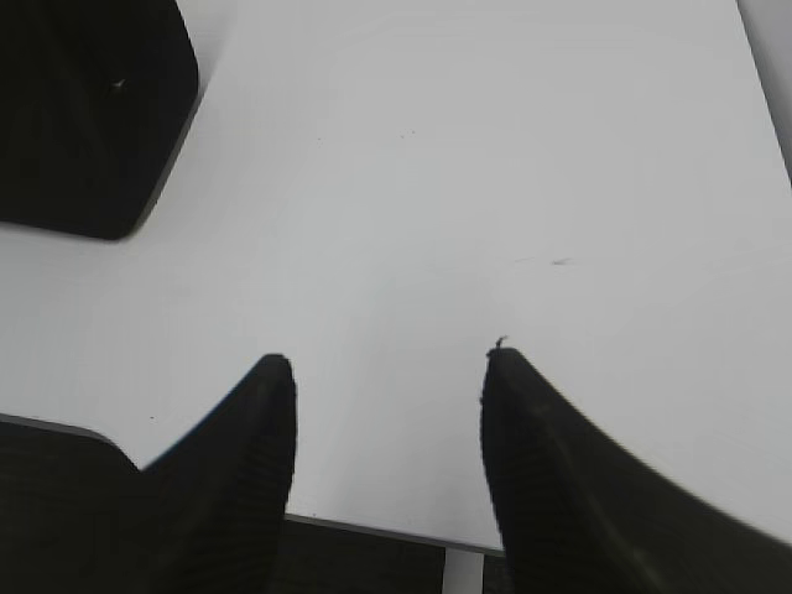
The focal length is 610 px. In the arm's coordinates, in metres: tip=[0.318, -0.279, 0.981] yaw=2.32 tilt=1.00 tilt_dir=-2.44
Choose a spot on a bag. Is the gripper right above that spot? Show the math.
Bag: pixel (87, 111)
Spot straight below the gripper: (354, 560)
Gap right in the image ≈ -0.142 m
Gap up in the image ≈ 0.197 m
Image right, in the arm's axes = (cos(yaw), sin(yaw)) = (cos(2.32), sin(2.32)) = (-0.681, 0.732)
Image up, in the arm's axes = (-sin(yaw), cos(yaw)) = (-0.732, -0.681)
Move = gap right × image right + gap up × image up = -0.142 × (-0.681, 0.732) + 0.197 × (-0.732, -0.681) = (-0.048, -0.238) m
Goal = tip + move = (0.318, -0.279) + (-0.048, -0.238) = (0.270, -0.517) m
Length of the move = √((-0.048)² + (-0.238)²) = 0.243 m
Lined up (within 0.02 m)? 0.243 ≥ 0.02, so no
